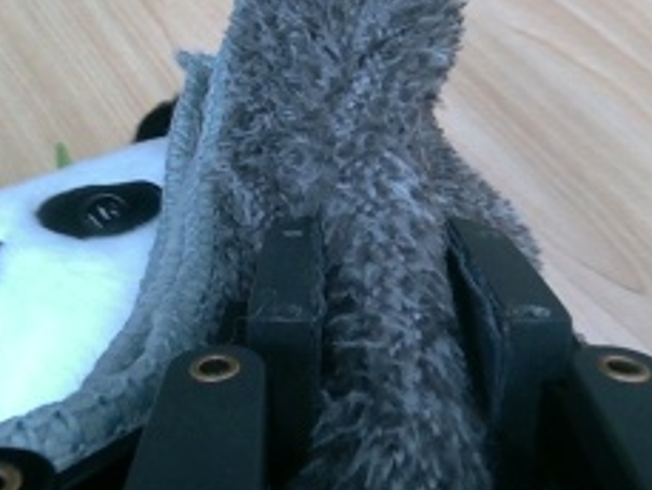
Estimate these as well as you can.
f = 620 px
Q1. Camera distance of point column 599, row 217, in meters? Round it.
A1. around 0.22 meters

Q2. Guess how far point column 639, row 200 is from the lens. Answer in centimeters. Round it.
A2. around 22 centimeters

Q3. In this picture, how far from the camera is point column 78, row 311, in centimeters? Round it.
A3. around 12 centimeters

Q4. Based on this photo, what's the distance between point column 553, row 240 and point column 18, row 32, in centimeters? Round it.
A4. around 25 centimeters

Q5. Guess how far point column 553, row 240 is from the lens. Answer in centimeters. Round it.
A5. around 22 centimeters

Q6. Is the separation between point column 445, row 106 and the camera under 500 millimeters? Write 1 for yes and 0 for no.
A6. 1

